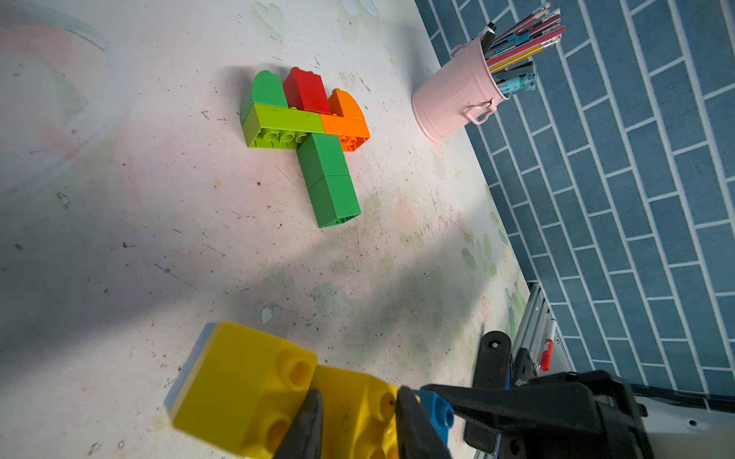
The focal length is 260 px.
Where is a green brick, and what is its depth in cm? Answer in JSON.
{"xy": [335, 204], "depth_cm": 23.8}
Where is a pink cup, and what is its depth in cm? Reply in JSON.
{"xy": [460, 94], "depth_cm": 37.6}
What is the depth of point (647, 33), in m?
0.41
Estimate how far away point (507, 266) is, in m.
0.55
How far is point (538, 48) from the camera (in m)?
0.35
